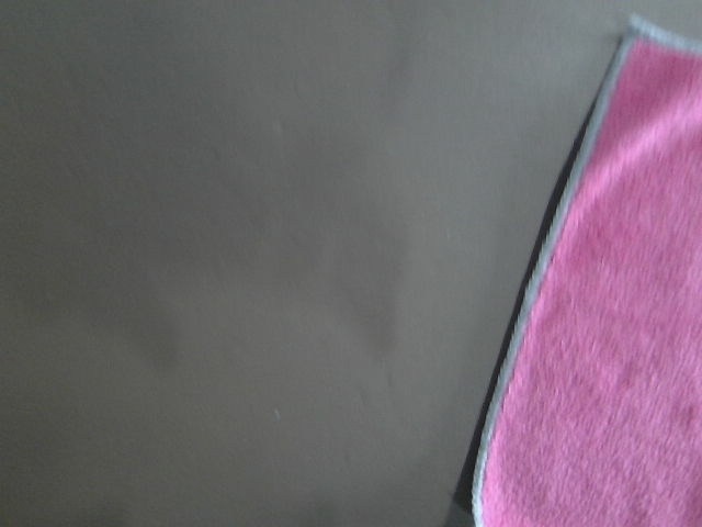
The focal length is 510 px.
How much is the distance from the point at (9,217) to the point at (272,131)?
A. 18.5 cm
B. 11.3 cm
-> B
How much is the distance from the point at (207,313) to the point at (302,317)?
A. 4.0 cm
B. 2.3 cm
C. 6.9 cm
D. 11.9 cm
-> A
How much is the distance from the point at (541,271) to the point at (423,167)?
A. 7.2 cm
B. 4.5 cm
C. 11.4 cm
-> A
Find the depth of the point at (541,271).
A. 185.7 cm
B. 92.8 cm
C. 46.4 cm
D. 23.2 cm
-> D
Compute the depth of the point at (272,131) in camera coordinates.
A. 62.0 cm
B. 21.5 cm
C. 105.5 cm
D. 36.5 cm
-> B
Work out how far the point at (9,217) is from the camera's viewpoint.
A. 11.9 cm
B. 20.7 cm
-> B
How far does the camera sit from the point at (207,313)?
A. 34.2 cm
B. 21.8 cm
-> B
